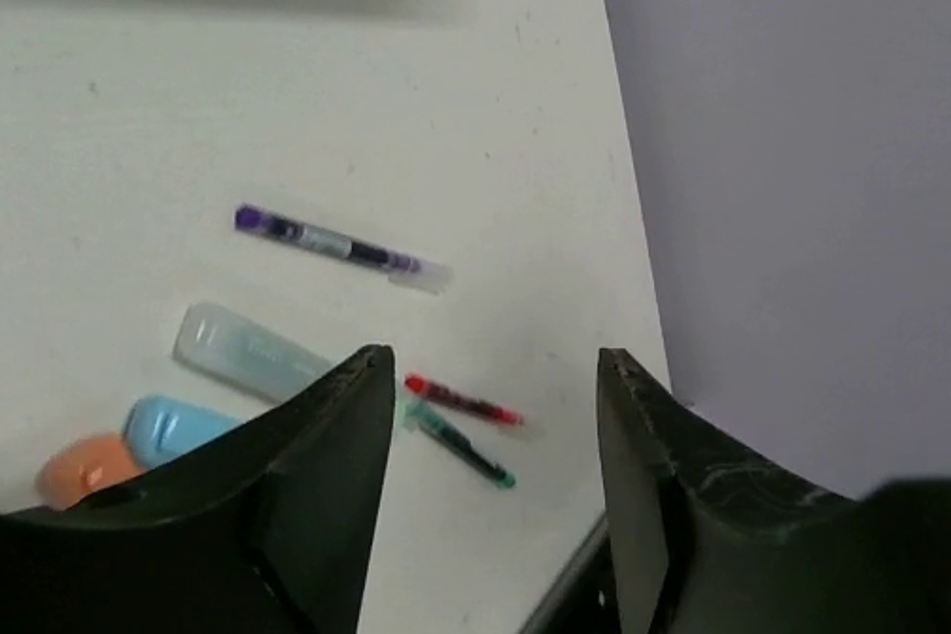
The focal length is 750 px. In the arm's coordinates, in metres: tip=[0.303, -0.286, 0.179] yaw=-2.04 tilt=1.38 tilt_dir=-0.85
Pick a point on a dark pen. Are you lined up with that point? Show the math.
Dark pen: at (430, 422)
Going straight down, the gripper lands at: (29, 399)
Error right in the picture ≈ 0.203 m
Error up in the picture ≈ 0.006 m, ignoring height (the point only appears below the landing spot because of the viewpoint)
Picture right, in the arm's axes = (cos(yaw), sin(yaw)) = (cos(-2.04), sin(-2.04)) = (-0.452, -0.892)
Picture up, in the arm's axes = (-sin(yaw), cos(yaw)) = (0.892, -0.452)
Move = error right · picture right + error up · picture up = 0.203 · (-0.452, -0.892) + 0.006 · (0.892, -0.452) = (-0.086, -0.184) m
Goal = tip + move = (0.303, -0.286) + (-0.086, -0.184) = (0.217, -0.470) m
Distance to move = √((-0.086)² + (-0.184)²) = 0.203 m
Lined up (within 0.02 m)? 0.203 ≥ 0.02, so no
